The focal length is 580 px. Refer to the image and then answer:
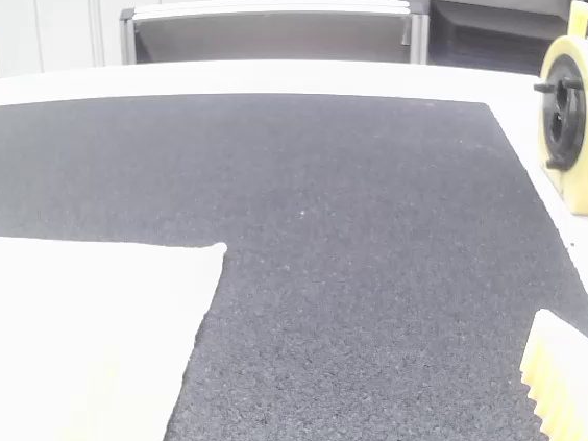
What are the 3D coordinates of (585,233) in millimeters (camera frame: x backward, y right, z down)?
(-532, 303, 11)

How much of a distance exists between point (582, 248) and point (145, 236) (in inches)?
16.54

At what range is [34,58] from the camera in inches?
144.05

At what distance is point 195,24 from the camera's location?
1399 mm

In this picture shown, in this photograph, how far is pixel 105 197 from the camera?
579mm

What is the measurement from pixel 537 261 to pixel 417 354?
17.2cm

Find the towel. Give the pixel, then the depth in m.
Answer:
[83,320], 0.405 m

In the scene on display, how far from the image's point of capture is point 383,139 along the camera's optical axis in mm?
703

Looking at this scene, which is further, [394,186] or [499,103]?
[499,103]

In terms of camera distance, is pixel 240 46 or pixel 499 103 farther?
pixel 240 46

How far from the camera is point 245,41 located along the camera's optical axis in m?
1.424

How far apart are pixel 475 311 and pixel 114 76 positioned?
85.2 cm

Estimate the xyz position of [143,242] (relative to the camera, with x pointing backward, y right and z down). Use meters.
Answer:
(-0.501, -0.135, 0.019)

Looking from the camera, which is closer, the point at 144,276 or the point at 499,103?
the point at 144,276

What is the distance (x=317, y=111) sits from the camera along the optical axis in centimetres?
79.2

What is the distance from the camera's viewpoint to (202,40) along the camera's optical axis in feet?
4.698

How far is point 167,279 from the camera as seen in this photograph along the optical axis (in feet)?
1.482

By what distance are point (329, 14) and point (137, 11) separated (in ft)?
1.730
